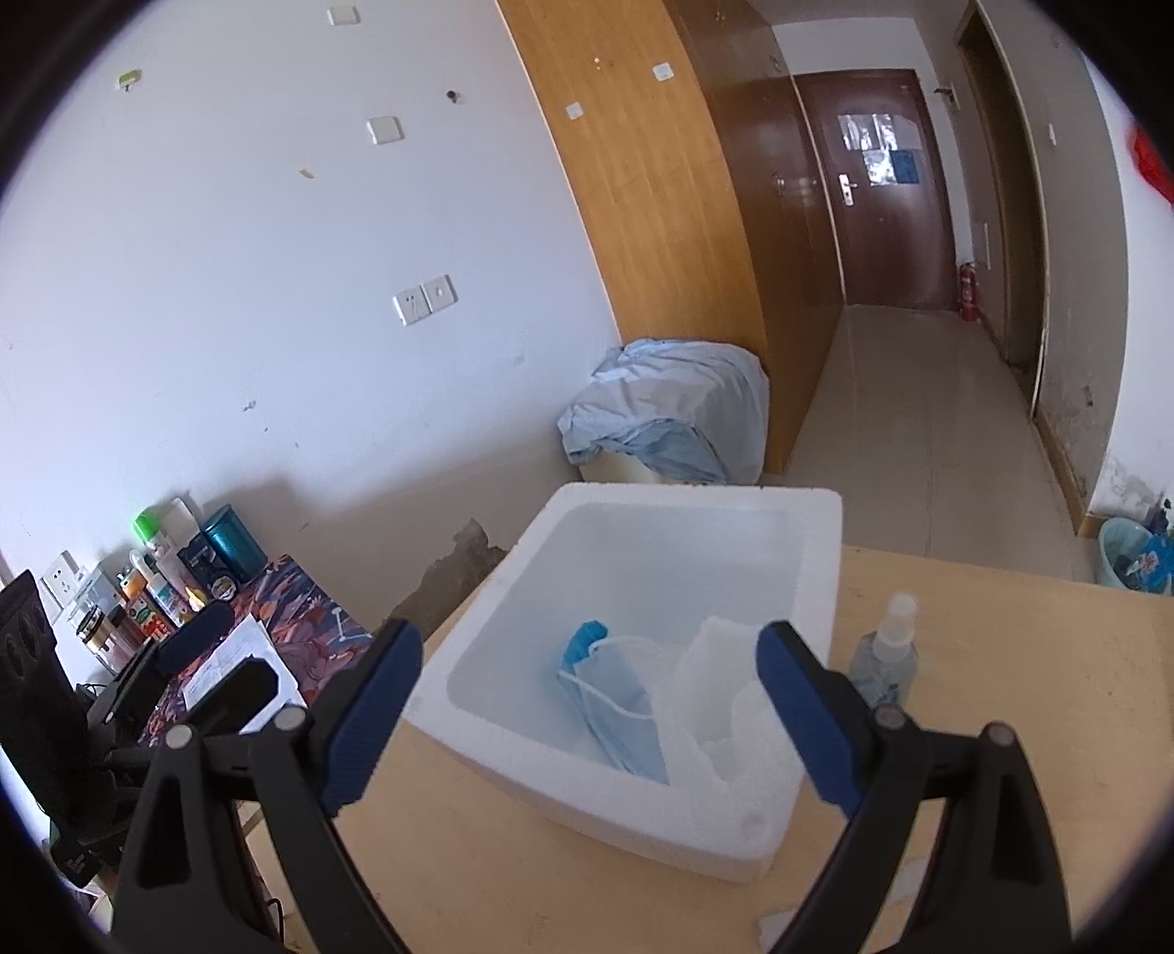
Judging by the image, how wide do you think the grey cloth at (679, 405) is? 25.8 inches
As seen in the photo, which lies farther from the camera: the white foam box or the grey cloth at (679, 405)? the grey cloth
